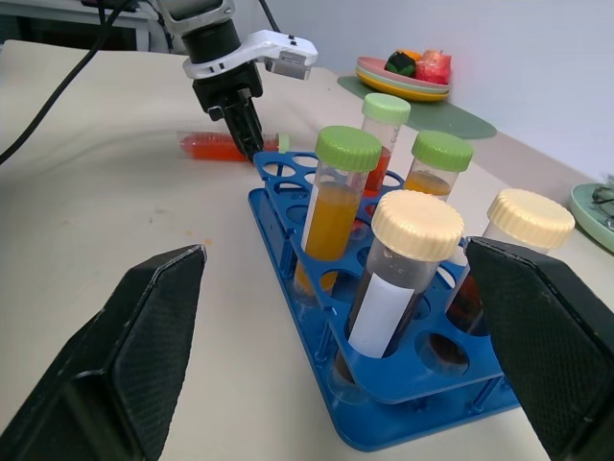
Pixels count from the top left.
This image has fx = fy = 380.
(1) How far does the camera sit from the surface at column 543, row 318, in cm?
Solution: In this image, the depth of the surface at column 543, row 318 is roughly 7.0 cm.
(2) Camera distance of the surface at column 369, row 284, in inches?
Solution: The surface at column 369, row 284 sits 6.3 in from the camera.
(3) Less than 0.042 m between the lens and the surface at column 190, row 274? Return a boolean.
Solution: false
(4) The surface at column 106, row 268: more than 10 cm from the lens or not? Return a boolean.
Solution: true
